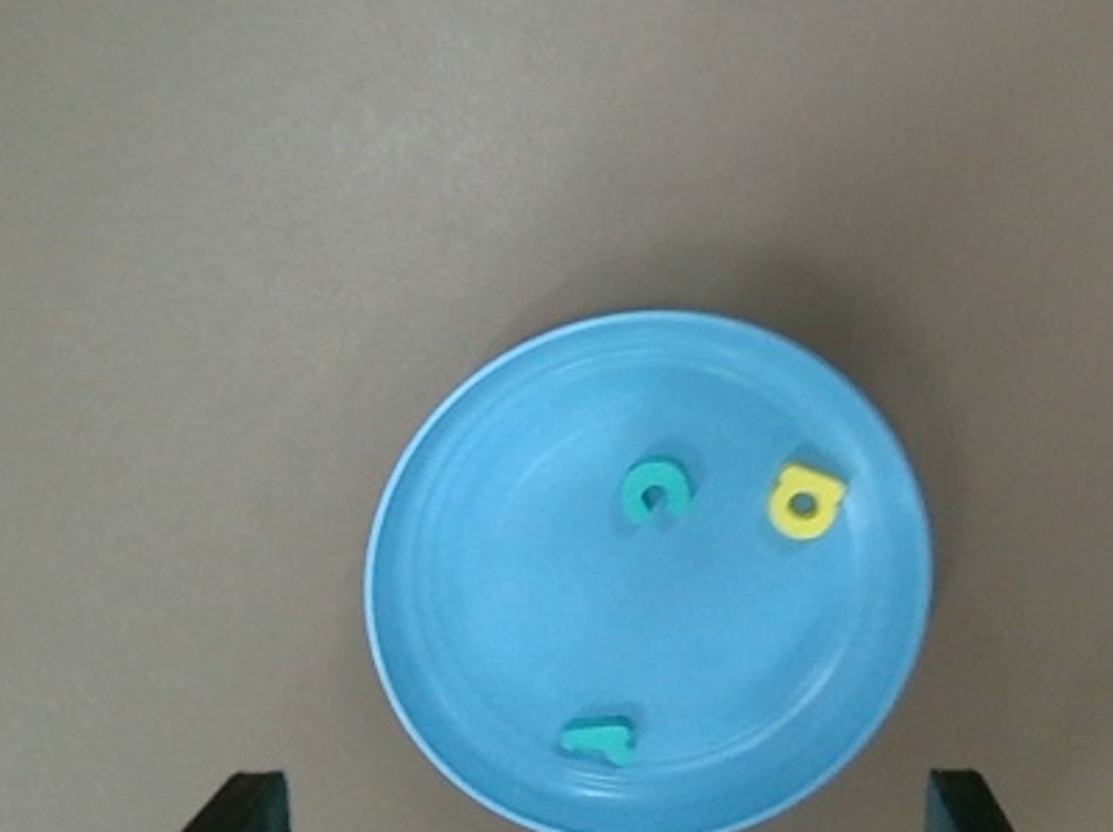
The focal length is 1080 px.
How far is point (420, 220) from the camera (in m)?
0.368
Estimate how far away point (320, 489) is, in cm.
38.0
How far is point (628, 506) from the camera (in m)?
0.384
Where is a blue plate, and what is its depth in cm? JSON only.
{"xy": [631, 664], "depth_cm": 40.0}
